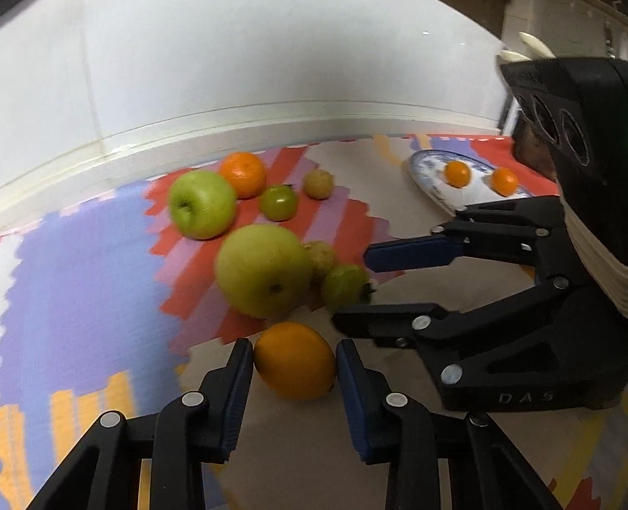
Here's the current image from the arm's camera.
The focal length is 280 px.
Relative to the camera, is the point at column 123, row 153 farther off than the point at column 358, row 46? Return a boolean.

false

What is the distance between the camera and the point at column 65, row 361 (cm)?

11.0 cm

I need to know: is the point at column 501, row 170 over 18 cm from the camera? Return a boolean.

true

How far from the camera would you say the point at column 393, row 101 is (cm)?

34.6 cm

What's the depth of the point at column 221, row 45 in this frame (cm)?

20.2 cm

